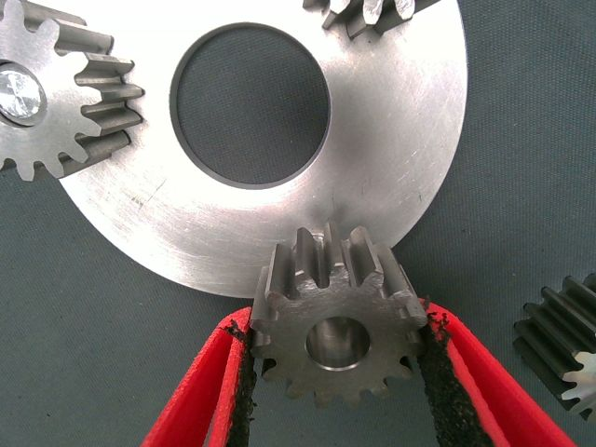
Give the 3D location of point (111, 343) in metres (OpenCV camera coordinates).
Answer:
(-0.083, 0.054, 0.152)

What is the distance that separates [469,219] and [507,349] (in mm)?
73

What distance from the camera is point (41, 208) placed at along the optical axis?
12.8 centimetres

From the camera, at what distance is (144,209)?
0.122 m

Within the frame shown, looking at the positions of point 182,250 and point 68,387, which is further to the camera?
point 68,387

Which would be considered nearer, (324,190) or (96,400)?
(324,190)

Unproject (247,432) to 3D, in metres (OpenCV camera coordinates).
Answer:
(-0.011, 0.043, 0.071)

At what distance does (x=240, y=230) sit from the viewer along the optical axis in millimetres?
127

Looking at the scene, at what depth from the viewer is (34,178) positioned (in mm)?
91

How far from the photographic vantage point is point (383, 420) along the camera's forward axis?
17.5 cm

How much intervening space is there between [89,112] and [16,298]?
0.102 metres

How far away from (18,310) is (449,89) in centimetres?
18.4

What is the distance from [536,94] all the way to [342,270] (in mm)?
100

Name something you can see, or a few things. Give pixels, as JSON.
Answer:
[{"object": "smaller gear", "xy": [337, 321]}]

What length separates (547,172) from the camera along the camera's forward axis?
0.131m

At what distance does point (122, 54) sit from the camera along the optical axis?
10.4 centimetres

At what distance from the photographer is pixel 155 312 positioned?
0.481 feet

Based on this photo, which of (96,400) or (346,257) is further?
(96,400)
